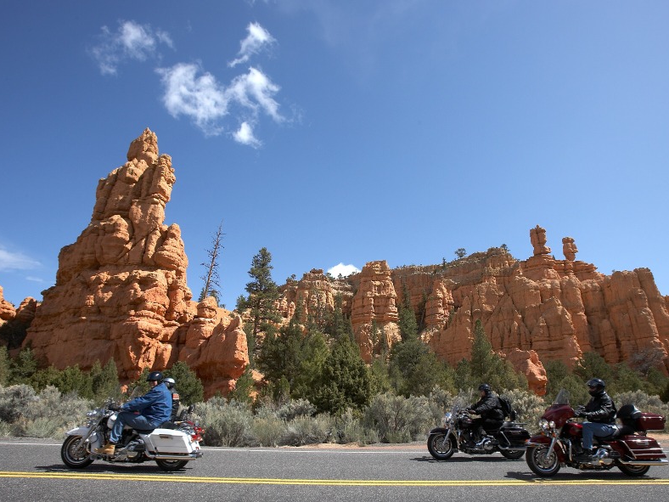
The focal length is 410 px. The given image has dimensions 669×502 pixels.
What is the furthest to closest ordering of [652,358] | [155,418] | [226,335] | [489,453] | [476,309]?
[476,309], [652,358], [226,335], [489,453], [155,418]

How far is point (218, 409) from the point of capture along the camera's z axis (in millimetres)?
15388

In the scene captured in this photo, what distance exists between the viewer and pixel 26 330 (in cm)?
4226

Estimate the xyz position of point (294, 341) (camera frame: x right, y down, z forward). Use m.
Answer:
(-3.36, 7.65, 34.19)

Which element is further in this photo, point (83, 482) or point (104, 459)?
point (104, 459)

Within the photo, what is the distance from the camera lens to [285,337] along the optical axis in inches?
1385

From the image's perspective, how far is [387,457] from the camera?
846 centimetres

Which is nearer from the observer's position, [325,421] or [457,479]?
[457,479]

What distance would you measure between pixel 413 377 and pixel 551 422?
93.6 ft

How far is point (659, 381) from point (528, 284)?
3007cm

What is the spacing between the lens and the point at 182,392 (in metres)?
27.9

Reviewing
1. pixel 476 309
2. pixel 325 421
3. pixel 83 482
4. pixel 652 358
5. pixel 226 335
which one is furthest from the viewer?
pixel 476 309

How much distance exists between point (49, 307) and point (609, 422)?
47.7 metres

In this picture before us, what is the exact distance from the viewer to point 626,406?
6777mm

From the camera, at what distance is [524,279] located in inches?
2609

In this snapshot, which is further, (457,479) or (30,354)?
(30,354)

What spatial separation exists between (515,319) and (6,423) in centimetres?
6242

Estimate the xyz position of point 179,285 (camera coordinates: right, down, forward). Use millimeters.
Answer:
(-15269, 3465, 40503)

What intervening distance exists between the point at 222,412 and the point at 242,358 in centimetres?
2299

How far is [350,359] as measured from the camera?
18937 mm

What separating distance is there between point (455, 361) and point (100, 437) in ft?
201

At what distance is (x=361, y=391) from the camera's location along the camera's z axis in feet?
59.8

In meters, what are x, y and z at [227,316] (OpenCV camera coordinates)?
(-10.71, 6.57, 40.91)
